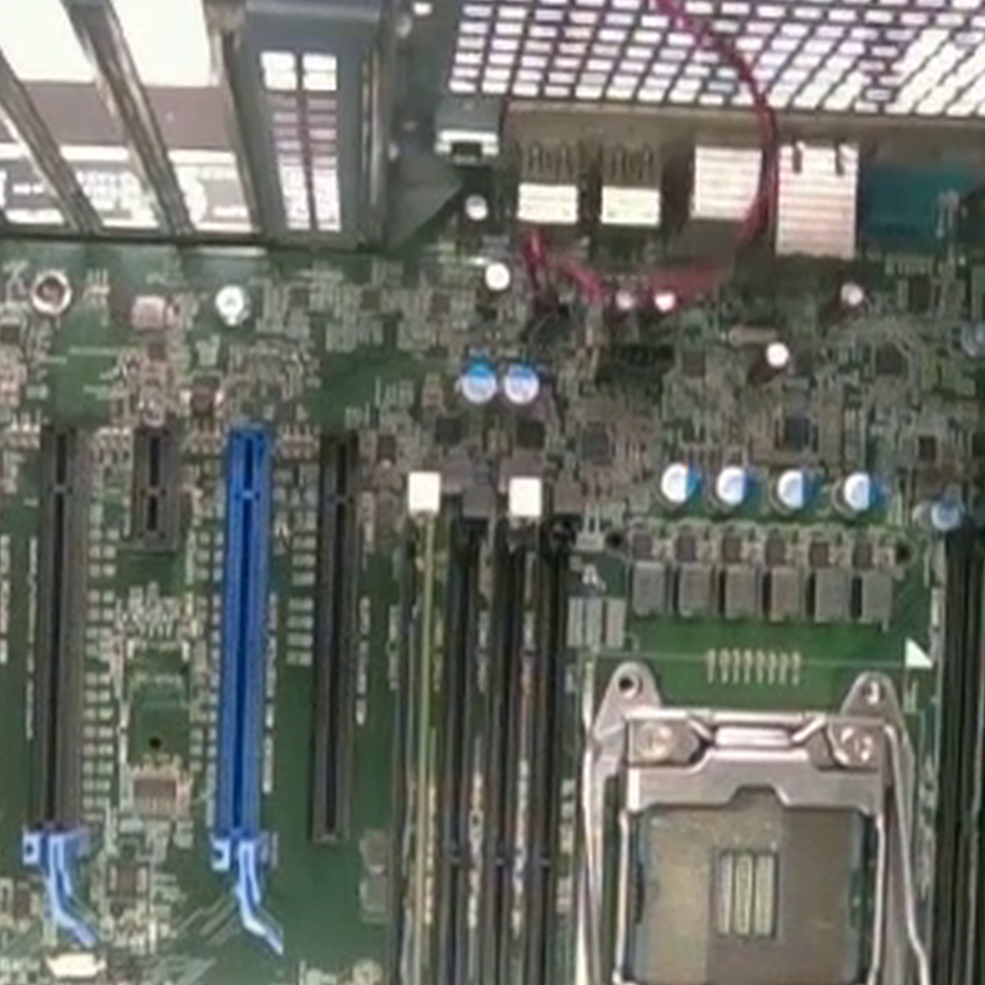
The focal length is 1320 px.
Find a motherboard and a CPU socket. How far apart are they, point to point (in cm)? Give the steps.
Motherboard: at (347, 700), depth ≈ 30.2 cm
CPU socket: at (747, 933), depth ≈ 30.4 cm
Difference across the image ≈ 10.7 cm
Depth difference = 30.4 - 30.2 = 0.2 cm
Total distance = √(difference across the image² + depth difference²) = √(10.7² + 0.2²) = 10.7 cm
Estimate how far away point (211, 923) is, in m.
0.303
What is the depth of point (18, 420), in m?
0.301
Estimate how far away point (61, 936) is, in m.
0.303
